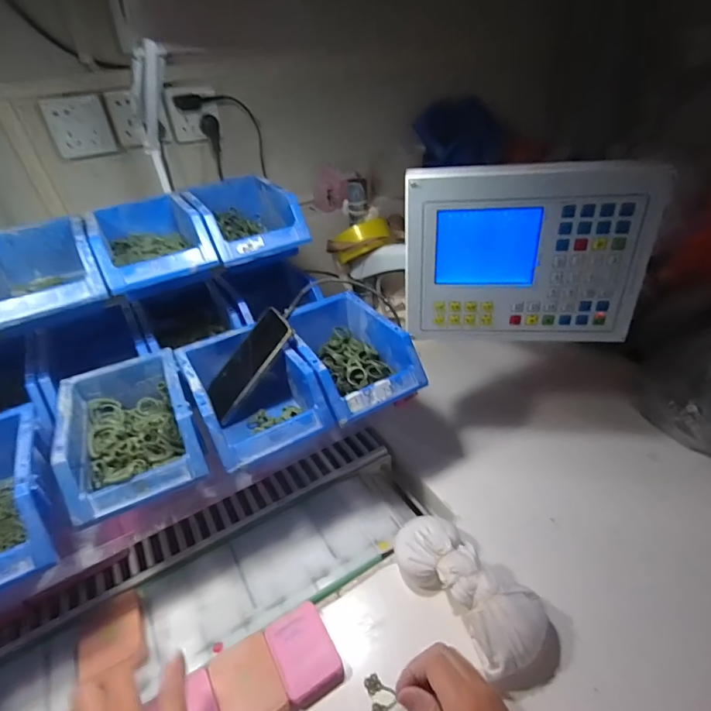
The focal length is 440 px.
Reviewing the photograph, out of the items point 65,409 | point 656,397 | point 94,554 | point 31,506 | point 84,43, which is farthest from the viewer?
point 84,43

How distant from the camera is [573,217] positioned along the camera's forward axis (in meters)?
0.436

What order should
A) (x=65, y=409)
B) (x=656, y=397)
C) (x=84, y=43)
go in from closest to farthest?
(x=65, y=409), (x=656, y=397), (x=84, y=43)

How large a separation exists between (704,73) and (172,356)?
4.093 feet

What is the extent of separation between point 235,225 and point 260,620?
51.1cm

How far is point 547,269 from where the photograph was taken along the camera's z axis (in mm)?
466

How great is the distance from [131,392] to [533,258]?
483 millimetres

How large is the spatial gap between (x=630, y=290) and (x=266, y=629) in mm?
508

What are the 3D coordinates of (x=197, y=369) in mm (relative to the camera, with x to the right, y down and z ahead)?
(-194, 17, 536)

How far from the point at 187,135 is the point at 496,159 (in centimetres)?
81.0

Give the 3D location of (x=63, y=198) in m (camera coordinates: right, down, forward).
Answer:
(-0.511, -0.274, 0.764)

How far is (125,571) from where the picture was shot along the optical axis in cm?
49.7

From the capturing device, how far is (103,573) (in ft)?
1.629

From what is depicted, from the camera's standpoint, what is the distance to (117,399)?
1.703 ft

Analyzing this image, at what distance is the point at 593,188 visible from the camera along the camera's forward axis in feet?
1.376

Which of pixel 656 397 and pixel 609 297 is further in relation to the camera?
pixel 656 397

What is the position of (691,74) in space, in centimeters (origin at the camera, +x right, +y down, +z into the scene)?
(76.4, -63.9, 99.4)

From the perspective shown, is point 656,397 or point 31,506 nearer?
point 31,506

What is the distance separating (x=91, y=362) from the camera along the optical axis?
713mm

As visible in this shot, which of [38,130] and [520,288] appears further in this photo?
[38,130]

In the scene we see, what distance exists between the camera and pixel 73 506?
0.394m

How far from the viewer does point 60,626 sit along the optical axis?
17.84 inches

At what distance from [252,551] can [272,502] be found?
2.75 inches
